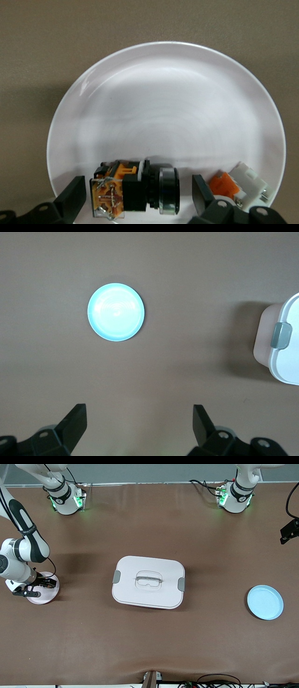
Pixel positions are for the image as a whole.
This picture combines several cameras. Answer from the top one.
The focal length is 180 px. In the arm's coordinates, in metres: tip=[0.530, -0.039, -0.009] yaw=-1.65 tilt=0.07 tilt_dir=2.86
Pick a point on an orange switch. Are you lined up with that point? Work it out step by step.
Orange switch: pixel (135, 188)
Going straight down, the gripper lands at: (138, 178)
Offset right in the picture ≈ 0.000 m
Offset up in the picture ≈ 0.009 m (measured parallel to the ground, though from here the point appears below the landing spot)
Picture right, in the arm's axes = (cos(yaw), sin(yaw)) = (cos(-1.65), sin(-1.65)) = (-0.079, -0.997)
Picture up, in the arm's axes = (-sin(yaw), cos(yaw)) = (0.997, -0.079)
Move = offset right × picture right + offset up × picture up = 0.000 × (-0.079, -0.997) + 0.009 × (0.997, -0.079) = (0.009, -0.001) m
Goal = tip + move = (0.530, -0.039) + (0.009, -0.001) = (0.539, -0.040) m
Length of the move = √(0.009² + (-0.001)²) = 0.009 m
Lined up (within 0.02 m)? 0.009 < 0.02, so yes
